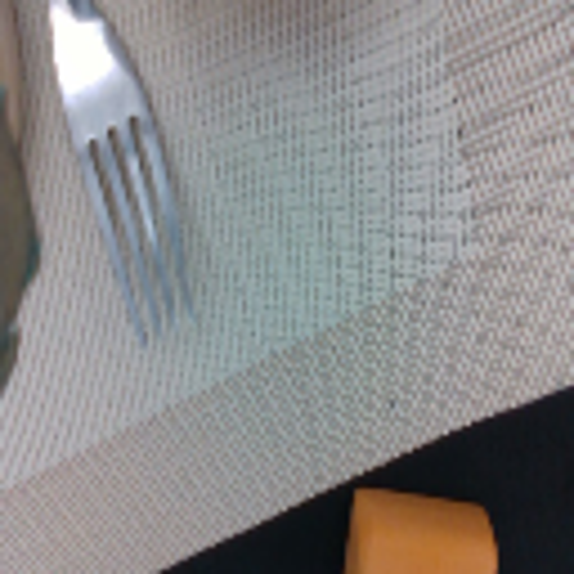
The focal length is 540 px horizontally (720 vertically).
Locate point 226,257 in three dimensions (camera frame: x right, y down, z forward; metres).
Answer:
(-0.021, -0.009, 0.190)

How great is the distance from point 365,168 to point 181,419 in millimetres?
92

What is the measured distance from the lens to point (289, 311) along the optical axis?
0.189 m

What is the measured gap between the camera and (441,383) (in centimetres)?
18.4

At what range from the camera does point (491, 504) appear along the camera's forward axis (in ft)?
0.625

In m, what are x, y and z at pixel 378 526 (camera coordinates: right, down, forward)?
(0.030, 0.057, 0.179)

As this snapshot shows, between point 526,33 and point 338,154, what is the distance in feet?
0.201

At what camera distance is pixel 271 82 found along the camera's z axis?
0.582ft

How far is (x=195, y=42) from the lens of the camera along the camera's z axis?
0.583 feet

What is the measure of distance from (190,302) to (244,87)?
59mm

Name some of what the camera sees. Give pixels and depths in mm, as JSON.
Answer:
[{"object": "shiny prongs", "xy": [123, 190], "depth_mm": 186}, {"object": "golden-orange block", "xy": [419, 535], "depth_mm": 178}]

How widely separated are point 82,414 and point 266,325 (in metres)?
0.074

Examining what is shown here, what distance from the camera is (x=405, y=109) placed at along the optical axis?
0.571 ft

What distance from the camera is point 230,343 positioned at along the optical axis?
0.194 meters

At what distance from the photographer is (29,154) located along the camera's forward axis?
18.8 cm
